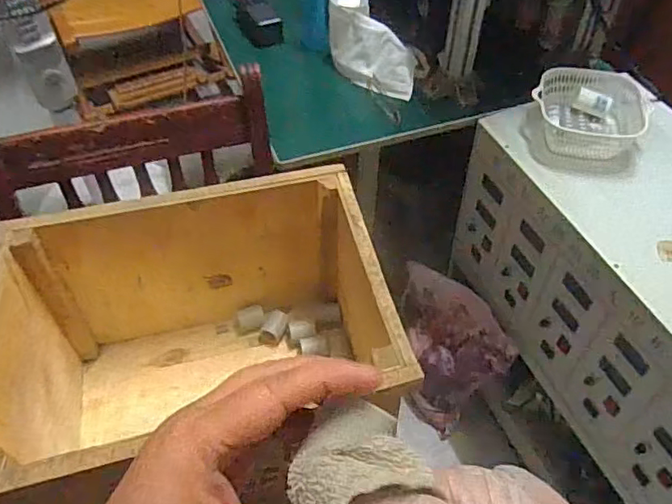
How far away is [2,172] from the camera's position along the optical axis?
809mm

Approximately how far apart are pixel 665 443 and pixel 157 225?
2.520 feet

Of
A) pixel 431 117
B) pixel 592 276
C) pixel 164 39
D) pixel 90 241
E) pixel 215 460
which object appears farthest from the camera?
pixel 164 39

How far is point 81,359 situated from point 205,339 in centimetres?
16.8

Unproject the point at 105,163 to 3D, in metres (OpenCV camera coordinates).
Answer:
(-0.338, -0.133, 0.860)

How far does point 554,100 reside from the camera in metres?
0.984

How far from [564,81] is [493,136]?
15.9cm

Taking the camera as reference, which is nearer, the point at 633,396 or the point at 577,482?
the point at 633,396

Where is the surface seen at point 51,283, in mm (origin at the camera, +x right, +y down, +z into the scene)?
(-345, 37, 721)

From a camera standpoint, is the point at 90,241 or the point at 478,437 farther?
the point at 478,437

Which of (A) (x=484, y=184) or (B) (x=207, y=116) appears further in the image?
(A) (x=484, y=184)

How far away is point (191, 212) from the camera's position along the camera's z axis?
0.718m

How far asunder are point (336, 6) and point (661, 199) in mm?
661

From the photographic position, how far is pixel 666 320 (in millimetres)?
745

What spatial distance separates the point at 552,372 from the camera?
105.8 centimetres

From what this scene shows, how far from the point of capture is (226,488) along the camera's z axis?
0.752 feet

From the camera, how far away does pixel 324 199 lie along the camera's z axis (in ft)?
2.393

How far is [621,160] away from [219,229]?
668mm

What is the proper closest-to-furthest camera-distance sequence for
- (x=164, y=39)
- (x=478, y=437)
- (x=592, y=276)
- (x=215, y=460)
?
(x=215, y=460) < (x=592, y=276) < (x=478, y=437) < (x=164, y=39)

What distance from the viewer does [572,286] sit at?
2.947 feet

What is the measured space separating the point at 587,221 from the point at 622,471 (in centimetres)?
43.3

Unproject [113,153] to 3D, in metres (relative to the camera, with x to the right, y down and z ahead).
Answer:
(-0.326, -0.148, 0.859)

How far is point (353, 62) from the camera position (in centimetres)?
106.7
